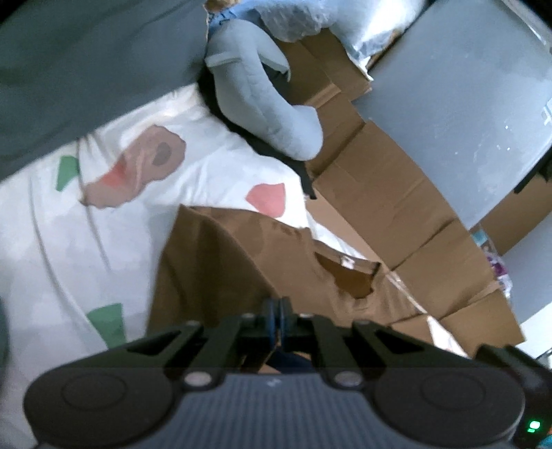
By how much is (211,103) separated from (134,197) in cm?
22.9

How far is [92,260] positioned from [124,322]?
6.8 cm

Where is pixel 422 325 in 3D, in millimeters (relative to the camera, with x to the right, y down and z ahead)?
(326, 174, 467)

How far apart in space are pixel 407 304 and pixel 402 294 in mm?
27

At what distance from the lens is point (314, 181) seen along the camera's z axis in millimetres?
613

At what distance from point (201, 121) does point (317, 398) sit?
1.298ft

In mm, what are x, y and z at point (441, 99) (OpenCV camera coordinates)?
(378, -324, 410)

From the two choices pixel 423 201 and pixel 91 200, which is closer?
pixel 91 200

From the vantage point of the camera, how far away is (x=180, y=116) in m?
0.332

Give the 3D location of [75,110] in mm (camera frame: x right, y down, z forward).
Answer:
(-232, -160, 204)

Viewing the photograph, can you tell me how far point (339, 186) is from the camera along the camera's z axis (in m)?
0.588

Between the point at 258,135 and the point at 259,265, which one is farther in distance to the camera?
the point at 258,135

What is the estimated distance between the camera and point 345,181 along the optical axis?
57.5cm

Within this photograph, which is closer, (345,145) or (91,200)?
(91,200)

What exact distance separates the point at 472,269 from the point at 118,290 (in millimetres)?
686

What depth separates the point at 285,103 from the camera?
35.6 centimetres

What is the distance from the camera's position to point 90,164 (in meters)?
0.248

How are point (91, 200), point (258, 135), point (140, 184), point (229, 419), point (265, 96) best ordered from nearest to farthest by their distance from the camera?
point (229, 419), point (91, 200), point (140, 184), point (265, 96), point (258, 135)

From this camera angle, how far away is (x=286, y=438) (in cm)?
4.0

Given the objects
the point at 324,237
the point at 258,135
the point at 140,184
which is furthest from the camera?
the point at 324,237

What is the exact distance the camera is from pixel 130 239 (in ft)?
0.778

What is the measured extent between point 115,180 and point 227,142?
0.167m

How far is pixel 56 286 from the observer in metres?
0.166
